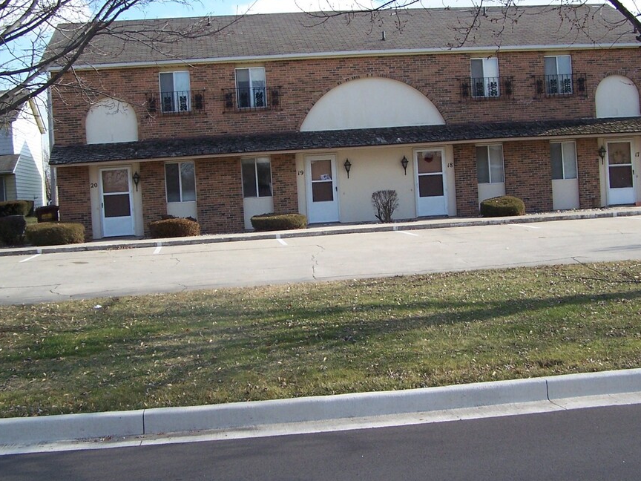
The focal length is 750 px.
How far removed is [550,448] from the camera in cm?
540

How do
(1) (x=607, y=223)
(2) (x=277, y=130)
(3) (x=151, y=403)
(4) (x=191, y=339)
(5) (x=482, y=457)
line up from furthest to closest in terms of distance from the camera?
1. (2) (x=277, y=130)
2. (1) (x=607, y=223)
3. (4) (x=191, y=339)
4. (3) (x=151, y=403)
5. (5) (x=482, y=457)

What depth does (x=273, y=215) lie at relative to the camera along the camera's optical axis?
23258 millimetres

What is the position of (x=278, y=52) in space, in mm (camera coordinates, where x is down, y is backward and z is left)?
(-6213, -24700, 1384)

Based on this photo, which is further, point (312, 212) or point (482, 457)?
point (312, 212)

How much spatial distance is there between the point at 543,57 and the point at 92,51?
19116 millimetres

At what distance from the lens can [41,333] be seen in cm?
913

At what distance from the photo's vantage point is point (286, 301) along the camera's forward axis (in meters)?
10.4

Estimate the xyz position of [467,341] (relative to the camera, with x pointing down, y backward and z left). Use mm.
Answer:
(1053, -7888, -1536)

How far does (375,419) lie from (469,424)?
772 millimetres

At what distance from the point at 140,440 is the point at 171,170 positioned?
19466 millimetres

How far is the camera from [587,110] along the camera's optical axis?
26.2 metres

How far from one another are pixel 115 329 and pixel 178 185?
16119mm

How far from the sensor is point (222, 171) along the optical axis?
81.0 ft

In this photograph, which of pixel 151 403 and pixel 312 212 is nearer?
pixel 151 403

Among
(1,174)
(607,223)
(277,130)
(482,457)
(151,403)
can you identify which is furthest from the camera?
(1,174)

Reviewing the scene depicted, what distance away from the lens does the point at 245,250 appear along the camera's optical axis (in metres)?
18.0

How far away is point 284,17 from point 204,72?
561 cm

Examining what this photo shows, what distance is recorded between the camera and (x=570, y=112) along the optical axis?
26.2m

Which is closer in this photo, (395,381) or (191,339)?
(395,381)

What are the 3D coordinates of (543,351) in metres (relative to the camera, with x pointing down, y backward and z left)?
(1.09, -7.45, -2.20)

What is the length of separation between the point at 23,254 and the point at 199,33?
12.4 m

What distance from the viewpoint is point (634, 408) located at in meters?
6.21
